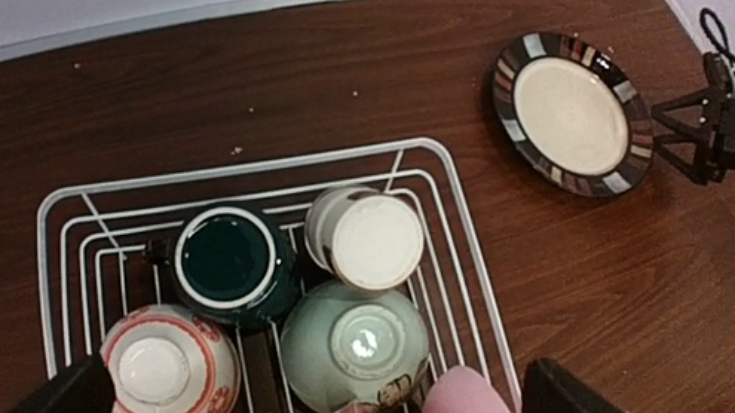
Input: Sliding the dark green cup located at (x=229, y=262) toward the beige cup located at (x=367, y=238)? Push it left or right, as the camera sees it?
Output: Right
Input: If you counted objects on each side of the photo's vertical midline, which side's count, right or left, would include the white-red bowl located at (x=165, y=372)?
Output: Left
